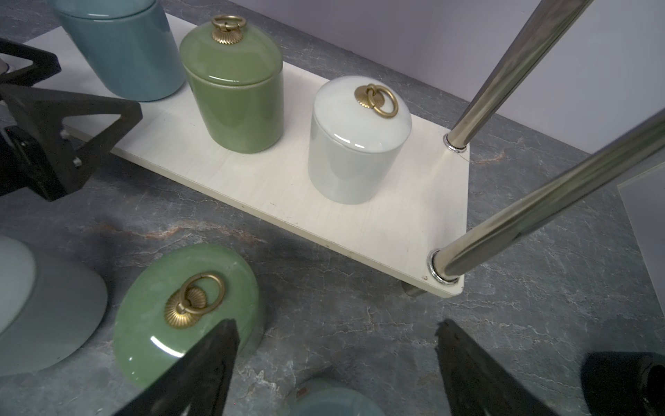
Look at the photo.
<question>Please give distance of the surface at (586, 385) from the surface at (333, 393).
A) 293 mm
B) 141 mm</question>
<answer>A)</answer>
<question>What's the distance to the surface at (517, 340) from the camera position?
A) 501 mm
B) 256 mm</question>
<answer>B)</answer>
<question>please estimate depth for the surface at (586, 385)
A) 244 mm
B) 144 mm</question>
<answer>A)</answer>
<question>Depth estimate for the surface at (501, 277), please.
A) 601 mm
B) 2597 mm
C) 1249 mm
D) 289 mm</question>
<answer>D)</answer>
<question>Which object lies further away from the lens, the surface at (81, 332) or the surface at (333, 393)?
A) the surface at (333, 393)
B) the surface at (81, 332)</question>
<answer>B)</answer>
<question>Tell me how far into the scene the surface at (334, 402) sits, measured from the camera.
A) 141 mm
B) 37 mm
C) 90 mm
D) 58 mm</question>
<answer>A)</answer>
<question>Estimate the distance between the camera and the surface at (306, 153).
A) 512 mm
B) 354 mm
C) 245 mm
D) 741 mm</question>
<answer>C)</answer>
<question>distance between the surface at (501, 277) and the surface at (81, 332)?
A) 129 mm
B) 420 mm
C) 232 mm</question>
<answer>B)</answer>
